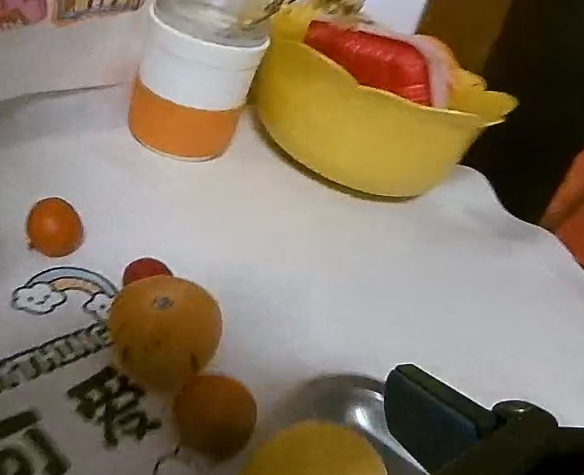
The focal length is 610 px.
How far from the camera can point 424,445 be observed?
0.114 meters

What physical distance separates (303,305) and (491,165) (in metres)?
0.506

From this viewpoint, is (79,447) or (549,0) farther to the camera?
(549,0)

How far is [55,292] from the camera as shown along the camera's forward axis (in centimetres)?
27.1

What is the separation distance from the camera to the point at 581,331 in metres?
0.423

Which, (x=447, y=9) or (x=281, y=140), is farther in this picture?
(x=447, y=9)

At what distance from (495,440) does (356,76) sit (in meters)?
0.375

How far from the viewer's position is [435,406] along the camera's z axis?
0.360 ft

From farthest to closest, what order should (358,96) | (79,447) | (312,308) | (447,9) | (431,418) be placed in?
(447,9)
(358,96)
(312,308)
(79,447)
(431,418)

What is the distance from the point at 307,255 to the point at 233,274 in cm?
5.8

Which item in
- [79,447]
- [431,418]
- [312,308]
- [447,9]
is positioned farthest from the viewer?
[447,9]

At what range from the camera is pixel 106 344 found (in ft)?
0.851

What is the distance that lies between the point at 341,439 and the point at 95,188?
224 millimetres

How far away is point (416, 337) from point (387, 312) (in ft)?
0.076

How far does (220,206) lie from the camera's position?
0.385 metres

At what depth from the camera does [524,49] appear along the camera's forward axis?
605 millimetres

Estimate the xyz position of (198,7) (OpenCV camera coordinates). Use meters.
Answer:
(-0.058, -0.150, 0.377)

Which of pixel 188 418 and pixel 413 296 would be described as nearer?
pixel 188 418

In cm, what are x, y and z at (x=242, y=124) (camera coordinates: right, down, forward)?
(-3.9, -9.2, 49.0)

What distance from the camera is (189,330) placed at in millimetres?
238

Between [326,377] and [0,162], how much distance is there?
22.6 cm

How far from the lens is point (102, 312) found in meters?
0.274

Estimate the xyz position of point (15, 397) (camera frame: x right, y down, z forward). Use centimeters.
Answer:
(-10.7, 6.4, 21.8)
